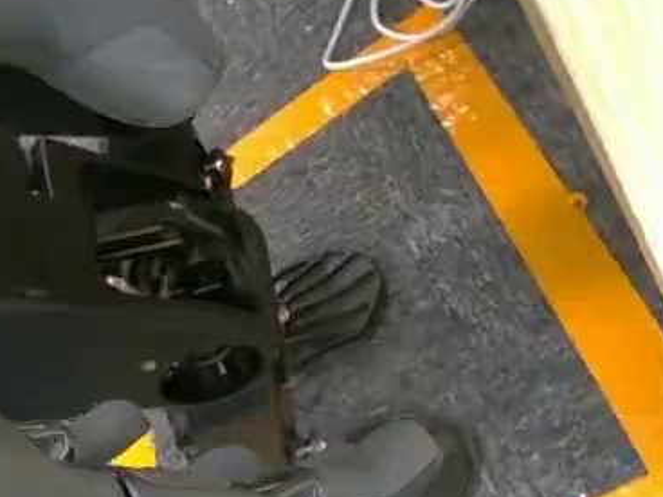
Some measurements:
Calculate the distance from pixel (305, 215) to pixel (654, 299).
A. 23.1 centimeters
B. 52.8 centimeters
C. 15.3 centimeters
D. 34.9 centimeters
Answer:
D
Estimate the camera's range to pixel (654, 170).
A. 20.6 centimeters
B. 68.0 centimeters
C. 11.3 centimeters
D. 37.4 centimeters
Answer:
A
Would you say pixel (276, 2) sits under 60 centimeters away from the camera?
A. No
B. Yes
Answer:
A
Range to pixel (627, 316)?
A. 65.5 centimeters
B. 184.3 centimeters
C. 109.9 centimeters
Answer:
A
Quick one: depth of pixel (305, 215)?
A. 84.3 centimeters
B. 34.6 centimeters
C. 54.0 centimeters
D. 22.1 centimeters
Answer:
A
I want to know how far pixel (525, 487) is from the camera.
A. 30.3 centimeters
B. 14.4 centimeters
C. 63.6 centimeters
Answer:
C
